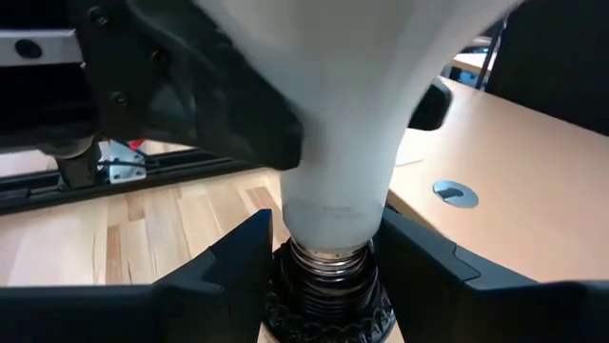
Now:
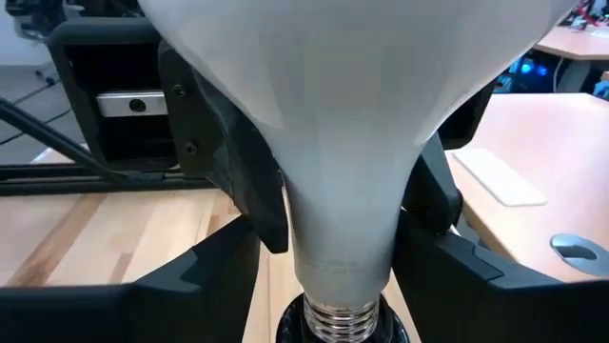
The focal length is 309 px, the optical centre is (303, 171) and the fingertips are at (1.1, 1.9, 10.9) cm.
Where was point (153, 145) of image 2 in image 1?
[55, 111]
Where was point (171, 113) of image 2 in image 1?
[87, 55]
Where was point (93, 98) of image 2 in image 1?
out of view
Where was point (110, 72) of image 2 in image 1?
out of view
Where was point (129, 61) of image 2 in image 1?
out of view
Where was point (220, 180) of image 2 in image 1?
[166, 131]
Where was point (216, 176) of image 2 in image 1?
[157, 129]
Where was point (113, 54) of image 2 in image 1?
out of view
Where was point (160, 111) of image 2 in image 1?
[66, 58]
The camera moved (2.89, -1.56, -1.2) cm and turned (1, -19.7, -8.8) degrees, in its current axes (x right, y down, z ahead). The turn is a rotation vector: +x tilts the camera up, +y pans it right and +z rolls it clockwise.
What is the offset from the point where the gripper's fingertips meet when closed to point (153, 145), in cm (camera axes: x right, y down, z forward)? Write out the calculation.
In image 1: (55, 111)
Lens distortion: small
Corrected for the turn = (55, 111) rotated by (-1, 19.7, 8.8) degrees = (205, 103)
Disparity in x = 205 - 153 = 52 px
Pixels from centre = 205 - 303 = -98 px
Depth = (focal length * move right - pixels from centre * move ahead) / disparity = (309 * 2.89 - (-98) * (-1.2)) / 52 = (893.01 - 117.6) / 52 = 775.41 / 52 = 14.9 cm
Right of the camera = (x - centre x) * depth / focal length = (153 - 303) * 14.9 / 309 = -7.2 cm
Down from the camera = (y - centre y) * depth / focal length = (145 - 171) * 14.9 / 309 = -1.3 cm
Offset = (right, down, depth) - fingertips = (-7.2, -1.3, 14.9) - (1.1, 1.9, 10.9) = (-8.3, -3.2, 4.0) cm
Between the fingers? no
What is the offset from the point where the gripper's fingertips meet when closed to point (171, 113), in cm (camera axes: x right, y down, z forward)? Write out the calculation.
In image 1: (87, 55)
Lens distortion: small
Corrected for the turn = (87, 55) rotated by (-1, 19.7, 8.8) degrees = (235, 58)
Disparity in x = 235 - 171 = 64 px
Pixels from centre = 235 - 303 = -68 px
Depth = (focal length * move right - pixels from centre * move ahead) / disparity = (309 * 2.89 - (-68) * (-1.2)) / 64 = (893.01 - 81.6) / 64 = 811.41 / 64 = 12.7 cm
Right of the camera = (x - centre x) * depth / focal length = (171 - 303) * 12.7 / 309 = -5.4 cm
Down from the camera = (y - centre y) * depth / focal length = (113 - 171) * 12.7 / 309 = -2.4 cm
Offset = (right, down, depth) - fingertips = (-5.4, -2.4, 12.7) - (1.1, 1.9, 10.9) = (-6.5, -4.3, 1.8) cm
Between the fingers? no
